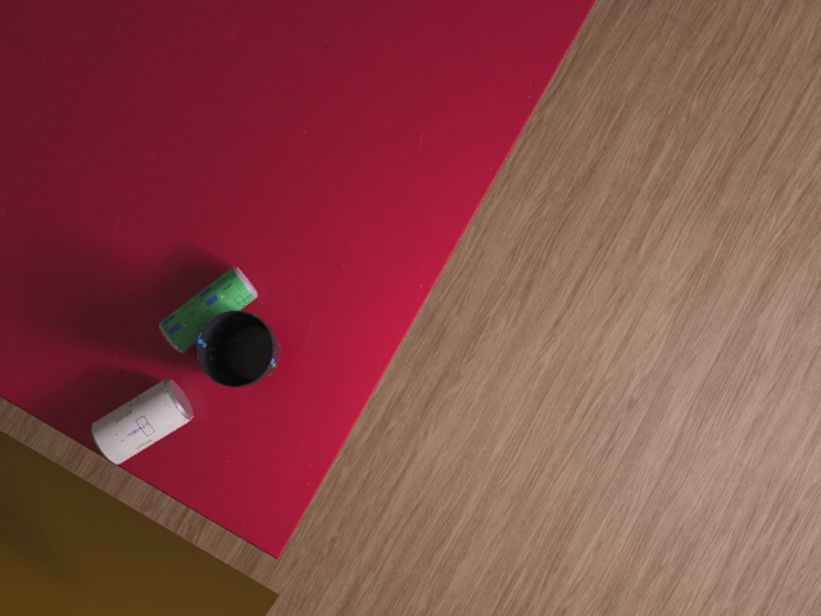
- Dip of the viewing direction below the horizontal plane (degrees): 84 degrees
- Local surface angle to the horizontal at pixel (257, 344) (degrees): 0 degrees
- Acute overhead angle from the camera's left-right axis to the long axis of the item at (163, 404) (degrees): 32 degrees
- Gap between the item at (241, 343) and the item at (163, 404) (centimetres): 6.3 centimeters
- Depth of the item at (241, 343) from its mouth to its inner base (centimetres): 12.0 centimeters
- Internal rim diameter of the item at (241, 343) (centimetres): 9.5 centimeters
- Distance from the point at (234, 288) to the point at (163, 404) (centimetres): 18.1 centimeters
